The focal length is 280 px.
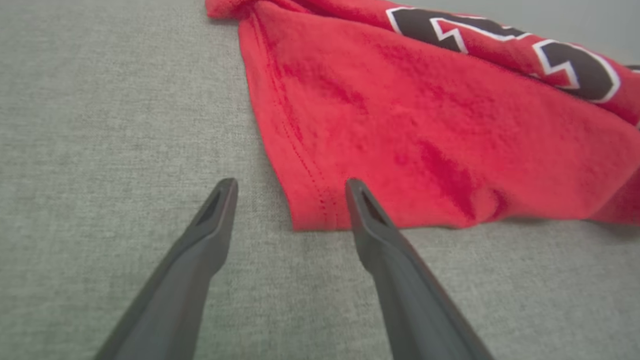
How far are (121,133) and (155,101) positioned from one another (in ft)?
0.079

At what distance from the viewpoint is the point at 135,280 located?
0.313 ft

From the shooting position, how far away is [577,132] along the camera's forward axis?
14.0cm

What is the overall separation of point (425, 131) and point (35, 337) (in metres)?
0.174

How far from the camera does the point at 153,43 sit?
158mm

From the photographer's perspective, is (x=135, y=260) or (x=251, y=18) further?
(x=251, y=18)

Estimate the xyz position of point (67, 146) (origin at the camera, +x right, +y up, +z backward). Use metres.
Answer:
(-0.111, 0.015, -0.112)

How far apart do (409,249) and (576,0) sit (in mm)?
836

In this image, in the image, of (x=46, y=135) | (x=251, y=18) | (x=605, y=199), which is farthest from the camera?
(x=251, y=18)

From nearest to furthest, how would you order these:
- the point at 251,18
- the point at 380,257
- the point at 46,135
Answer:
the point at 380,257 → the point at 46,135 → the point at 251,18

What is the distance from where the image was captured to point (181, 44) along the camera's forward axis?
0.531 feet

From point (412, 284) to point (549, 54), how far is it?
0.481 ft

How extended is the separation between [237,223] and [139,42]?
0.131 meters

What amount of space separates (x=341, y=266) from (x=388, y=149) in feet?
0.201

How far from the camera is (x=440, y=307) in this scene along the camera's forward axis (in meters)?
0.063

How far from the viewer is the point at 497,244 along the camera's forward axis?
0.462ft

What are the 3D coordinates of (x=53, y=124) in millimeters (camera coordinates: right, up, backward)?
(-122, 25, -116)

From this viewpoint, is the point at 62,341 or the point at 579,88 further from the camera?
the point at 579,88

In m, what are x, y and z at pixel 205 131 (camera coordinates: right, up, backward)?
(-0.056, 0.024, -0.132)

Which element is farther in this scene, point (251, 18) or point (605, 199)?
point (251, 18)

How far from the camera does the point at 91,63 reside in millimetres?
139

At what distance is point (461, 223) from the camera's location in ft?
0.452

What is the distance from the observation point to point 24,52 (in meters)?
0.133
